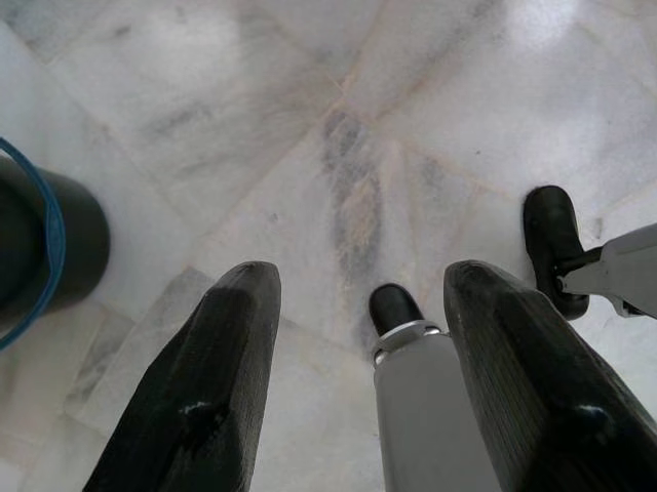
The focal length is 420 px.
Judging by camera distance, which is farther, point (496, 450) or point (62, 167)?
point (62, 167)

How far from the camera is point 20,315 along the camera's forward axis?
51.0 centimetres

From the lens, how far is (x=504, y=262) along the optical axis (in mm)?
633

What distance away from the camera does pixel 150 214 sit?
2.225ft

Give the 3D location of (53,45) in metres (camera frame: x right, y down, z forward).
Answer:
(-0.456, -0.325, 0.676)

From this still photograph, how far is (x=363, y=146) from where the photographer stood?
64.6cm

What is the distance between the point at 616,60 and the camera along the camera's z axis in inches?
24.50

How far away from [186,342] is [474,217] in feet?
2.039

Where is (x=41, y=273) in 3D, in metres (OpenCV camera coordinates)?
(-0.364, 0.036, 0.515)

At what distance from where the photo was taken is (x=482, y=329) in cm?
7.8

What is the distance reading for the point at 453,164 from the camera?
0.636 m

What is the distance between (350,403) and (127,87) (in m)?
0.622

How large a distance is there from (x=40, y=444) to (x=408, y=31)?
91.8 centimetres

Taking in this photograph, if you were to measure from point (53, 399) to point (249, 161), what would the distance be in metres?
0.528

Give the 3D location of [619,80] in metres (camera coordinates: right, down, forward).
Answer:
(0.430, -0.246, 0.622)

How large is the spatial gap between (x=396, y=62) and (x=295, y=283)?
1.243 feet

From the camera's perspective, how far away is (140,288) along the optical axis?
685 millimetres

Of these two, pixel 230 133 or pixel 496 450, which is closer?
pixel 496 450

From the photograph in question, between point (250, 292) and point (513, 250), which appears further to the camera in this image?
point (513, 250)

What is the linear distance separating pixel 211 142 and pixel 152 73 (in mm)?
150

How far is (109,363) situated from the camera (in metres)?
0.695
